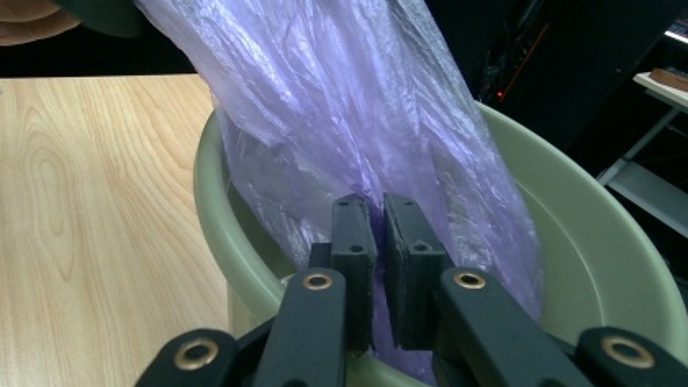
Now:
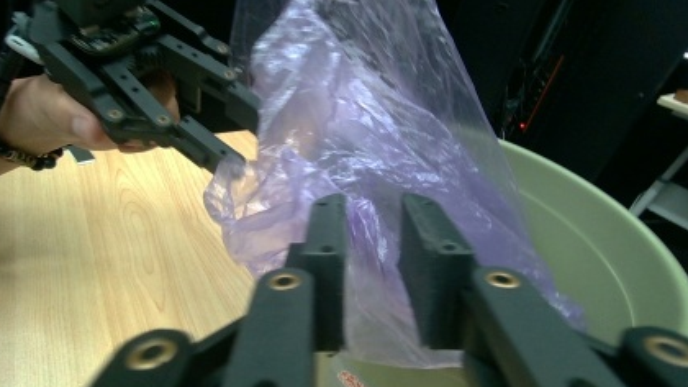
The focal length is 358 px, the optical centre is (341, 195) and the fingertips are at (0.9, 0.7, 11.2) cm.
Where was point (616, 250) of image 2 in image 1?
[590, 236]
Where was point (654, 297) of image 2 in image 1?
[627, 295]
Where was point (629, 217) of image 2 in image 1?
[609, 199]
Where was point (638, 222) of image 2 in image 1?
[619, 206]
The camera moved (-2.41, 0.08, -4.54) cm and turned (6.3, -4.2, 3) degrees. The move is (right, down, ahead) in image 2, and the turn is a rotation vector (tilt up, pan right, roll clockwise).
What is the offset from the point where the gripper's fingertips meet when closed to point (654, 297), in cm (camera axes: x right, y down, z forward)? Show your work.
Match in image 1: (627, 295)
Lens distortion: small
Corrected for the turn = (627, 295) rotated by (-6.3, 4.2, -3) degrees = (691, 330)
Parallax in x = 691 − 654 = 37 px
Pixels from centre = 691 − 341 = 350 px
Depth = (focal length × move right − pixels from centre × move ahead) / parallax = (358 × (-2.41) − 350 × (-4.54)) / 37 = (-862.78 − (-1589)) / 37 = 726.22 / 37 = 19.6 cm
Right of the camera ≈ 17.3 cm
Down from the camera ≈ 5.7 cm
Offset = (right, down, depth) − fingertips = (17.3, 5.7, 19.6) − (0.9, 0.7, 11.2) = (16.4, 5.0, 8.4) cm
Is that point where the fingertips would close? no
